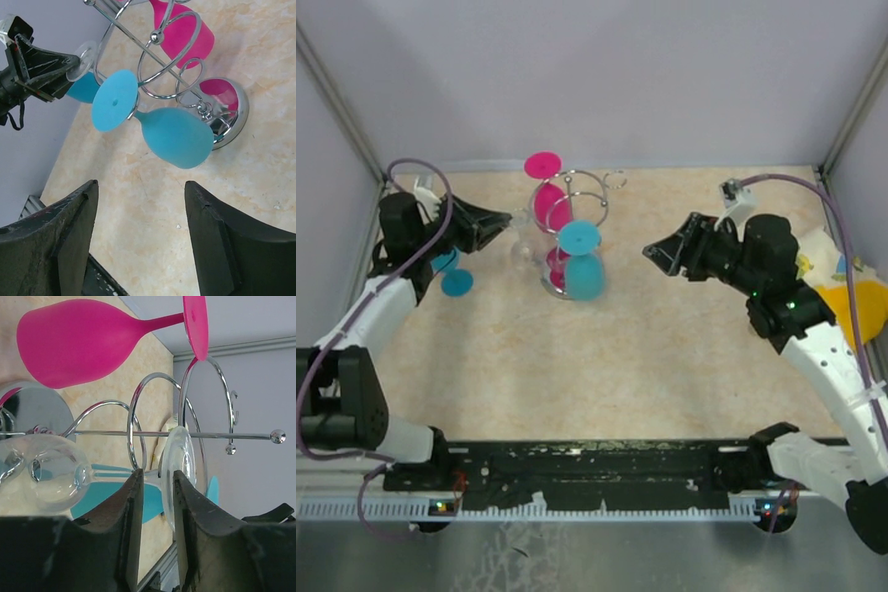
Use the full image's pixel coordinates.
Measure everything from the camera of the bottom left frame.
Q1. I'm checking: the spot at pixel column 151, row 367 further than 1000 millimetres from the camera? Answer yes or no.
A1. No.

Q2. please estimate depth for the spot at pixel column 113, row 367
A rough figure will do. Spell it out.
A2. Two hundred sixty-three millimetres.

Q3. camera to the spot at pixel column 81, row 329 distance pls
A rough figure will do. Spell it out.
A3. Two hundred thirty-eight millimetres.

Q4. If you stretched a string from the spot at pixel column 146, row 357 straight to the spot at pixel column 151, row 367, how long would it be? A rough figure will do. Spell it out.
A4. Forty-five millimetres.

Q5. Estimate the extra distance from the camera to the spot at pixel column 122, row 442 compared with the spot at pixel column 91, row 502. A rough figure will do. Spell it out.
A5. Two hundred fifty-five millimetres.

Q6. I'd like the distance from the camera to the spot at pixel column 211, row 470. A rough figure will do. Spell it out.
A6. Eight hundred ninety-two millimetres.

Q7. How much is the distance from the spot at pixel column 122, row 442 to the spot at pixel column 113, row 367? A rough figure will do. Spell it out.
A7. Three hundred three millimetres.

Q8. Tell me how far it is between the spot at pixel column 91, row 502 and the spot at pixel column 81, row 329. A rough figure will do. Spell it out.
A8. One hundred ninety-four millimetres.

